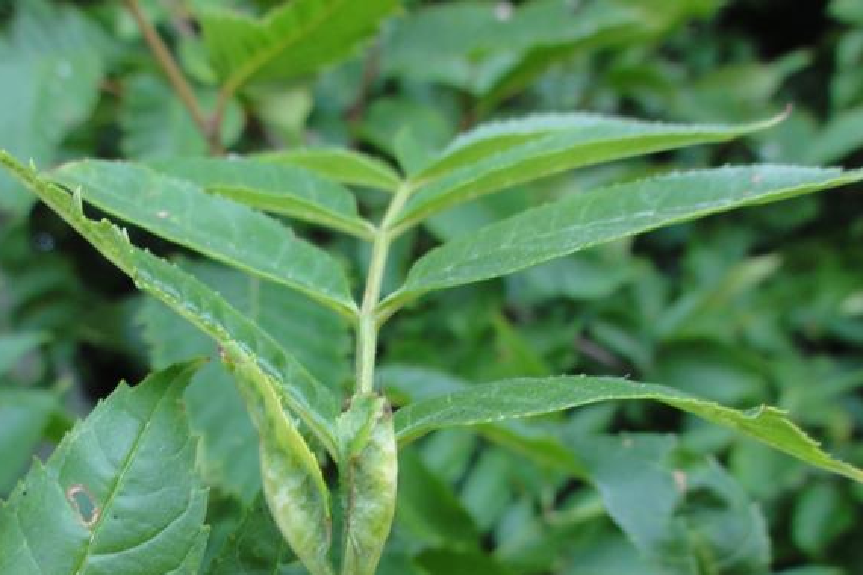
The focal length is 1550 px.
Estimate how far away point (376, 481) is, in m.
0.193
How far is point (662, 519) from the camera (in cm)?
27.6
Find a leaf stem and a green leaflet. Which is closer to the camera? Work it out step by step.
Leaf stem: pixel (374, 292), depth ≈ 23.9 cm
Green leaflet: pixel (607, 389), depth ≈ 19.8 cm
Compare the depths: 19.8 < 23.9
Answer: green leaflet
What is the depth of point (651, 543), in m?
0.270
